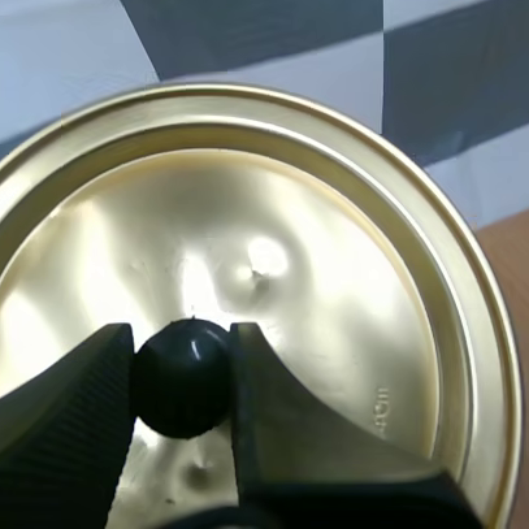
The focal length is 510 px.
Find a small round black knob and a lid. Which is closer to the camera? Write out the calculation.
Small round black knob: pixel (180, 385), depth: about 11.7 cm
Lid: pixel (225, 204), depth: about 15.8 cm
Compare the depths: 11.7 < 15.8
Closer: small round black knob
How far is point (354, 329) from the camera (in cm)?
14.9
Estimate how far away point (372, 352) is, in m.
0.147
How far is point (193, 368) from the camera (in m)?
0.117
